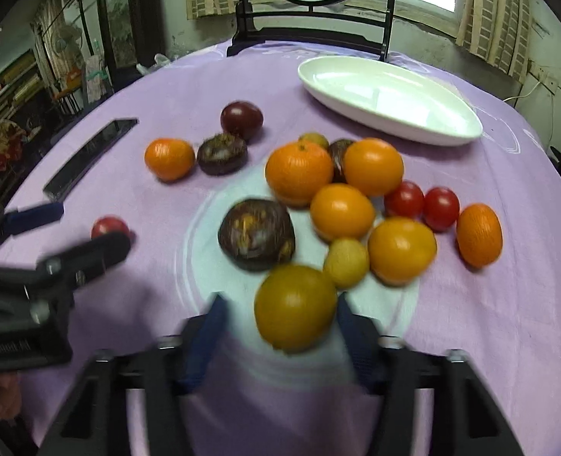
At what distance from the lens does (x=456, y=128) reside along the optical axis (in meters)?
0.225

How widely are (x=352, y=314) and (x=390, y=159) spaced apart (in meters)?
0.092

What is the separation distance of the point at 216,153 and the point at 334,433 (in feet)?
0.663

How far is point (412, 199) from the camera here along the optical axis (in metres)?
0.135

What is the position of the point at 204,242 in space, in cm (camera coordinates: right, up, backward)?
(-4.9, -0.9, -14.7)

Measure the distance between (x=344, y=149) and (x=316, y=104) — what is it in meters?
0.123

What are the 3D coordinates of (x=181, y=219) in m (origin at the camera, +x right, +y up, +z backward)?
(-0.071, 0.006, -0.159)

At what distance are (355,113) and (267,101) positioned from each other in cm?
11.7

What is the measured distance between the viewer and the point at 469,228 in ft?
0.381

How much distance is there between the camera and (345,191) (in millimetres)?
131

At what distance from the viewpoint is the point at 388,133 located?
0.197 m

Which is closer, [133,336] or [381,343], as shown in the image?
[381,343]

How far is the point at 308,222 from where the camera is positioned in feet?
0.508

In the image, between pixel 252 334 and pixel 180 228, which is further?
pixel 180 228

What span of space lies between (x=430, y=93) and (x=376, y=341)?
38.6cm

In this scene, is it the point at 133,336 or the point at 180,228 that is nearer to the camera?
the point at 133,336

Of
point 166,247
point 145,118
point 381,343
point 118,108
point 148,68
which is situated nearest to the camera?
point 381,343

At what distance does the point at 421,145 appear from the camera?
0.683 feet

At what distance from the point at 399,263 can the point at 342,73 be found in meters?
0.327

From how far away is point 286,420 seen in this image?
0.284 ft

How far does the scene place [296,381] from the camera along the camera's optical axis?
0.324 feet

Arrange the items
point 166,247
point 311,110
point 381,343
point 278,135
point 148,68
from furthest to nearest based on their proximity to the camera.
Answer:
point 148,68 → point 311,110 → point 278,135 → point 166,247 → point 381,343

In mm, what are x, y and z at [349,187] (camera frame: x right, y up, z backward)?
(41, 24, -133)
